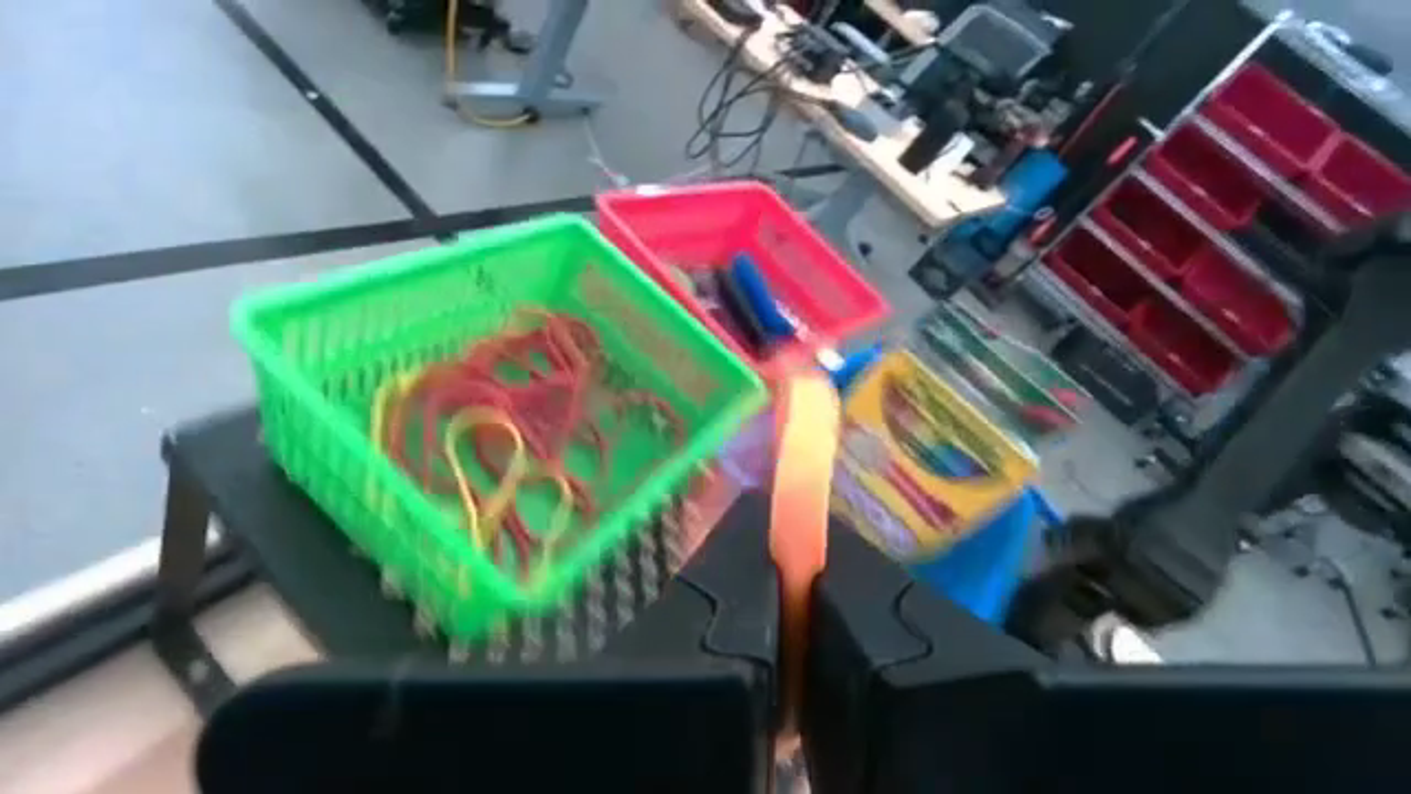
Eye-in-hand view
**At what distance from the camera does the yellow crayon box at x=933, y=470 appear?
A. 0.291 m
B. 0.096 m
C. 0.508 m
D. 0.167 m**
A.

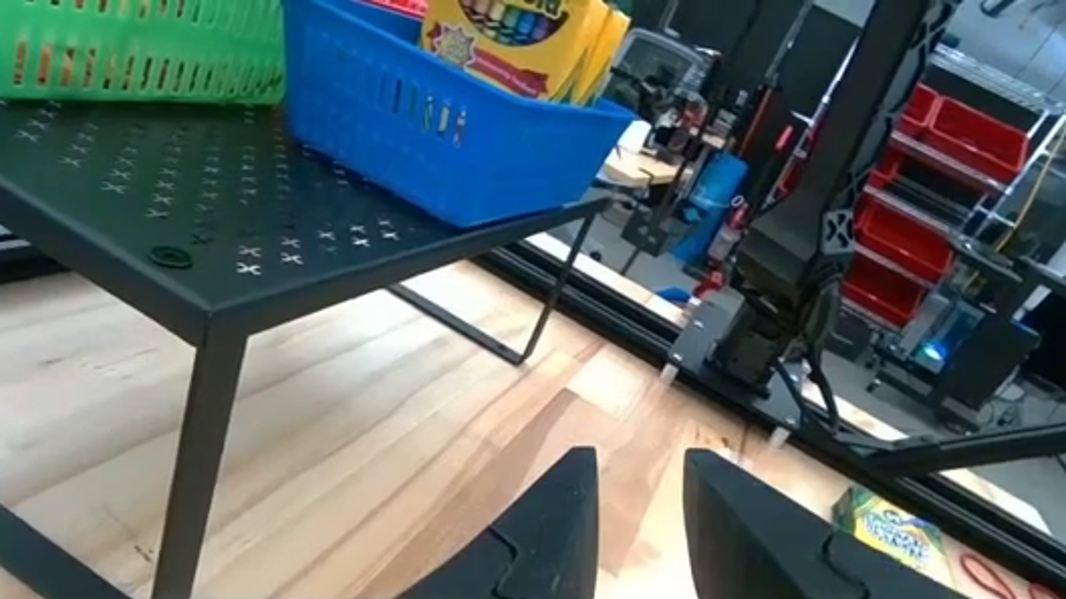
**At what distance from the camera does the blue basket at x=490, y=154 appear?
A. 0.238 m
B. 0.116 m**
A.

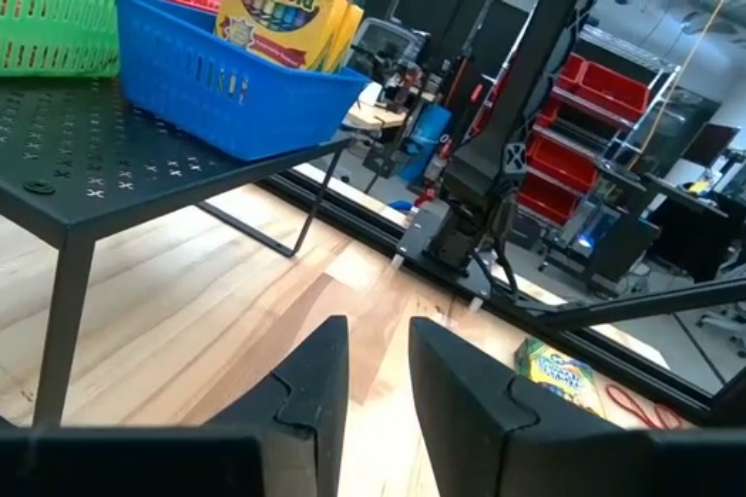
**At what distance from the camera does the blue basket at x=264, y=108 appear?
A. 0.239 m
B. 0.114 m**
A.

